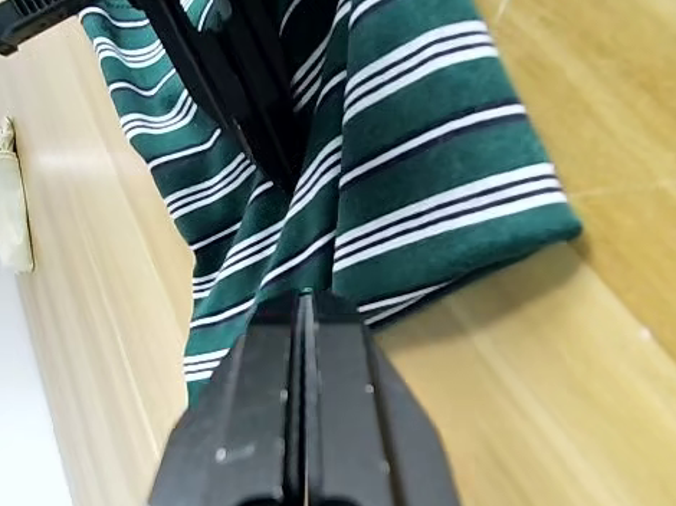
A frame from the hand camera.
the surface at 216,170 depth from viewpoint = 20.8 cm
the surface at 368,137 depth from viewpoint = 12.9 cm
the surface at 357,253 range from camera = 13.1 cm
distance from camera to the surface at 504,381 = 13.3 cm
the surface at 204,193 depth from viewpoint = 21.0 cm
